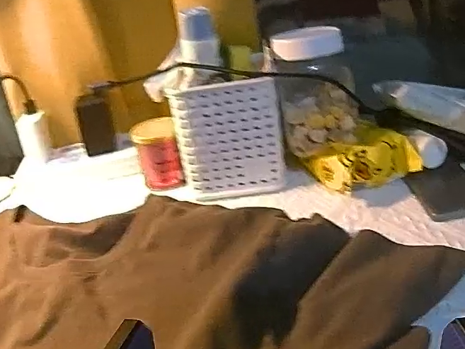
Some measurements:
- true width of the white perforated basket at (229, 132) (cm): 9
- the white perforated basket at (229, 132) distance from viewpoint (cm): 38
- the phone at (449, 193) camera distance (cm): 38
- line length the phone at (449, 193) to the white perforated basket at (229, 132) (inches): 8
